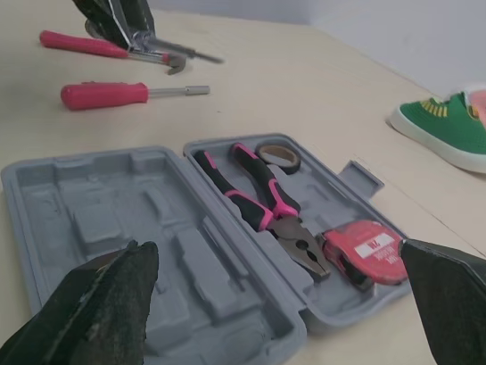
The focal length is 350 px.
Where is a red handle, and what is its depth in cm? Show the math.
Pixel: (85, 95)
Edges: (62, 98), (147, 89)
Span in pixels = sqrt((147 - 62)^2 + (98 - 89)^2) = 85 px
Real span ≈ 8.4 cm
Depth = focal length * real span / span in pixels = 350 * 8.4 / 85 = 34.6 cm
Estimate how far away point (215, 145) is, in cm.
30.7
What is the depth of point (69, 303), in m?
0.062
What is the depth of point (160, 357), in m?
0.162
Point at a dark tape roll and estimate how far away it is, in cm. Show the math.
Pixel: (277, 155)
Edges: (259, 146), (299, 167)
Span in pixels = sqrt((299 - 259)^2 + (167 - 146)^2) = 45 px
Real span ≈ 4.4 cm
Depth = focal length * real span / span in pixels = 350 * 4.4 / 45 = 34.2 cm
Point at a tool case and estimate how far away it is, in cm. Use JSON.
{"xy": [235, 307], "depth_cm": 18.4}
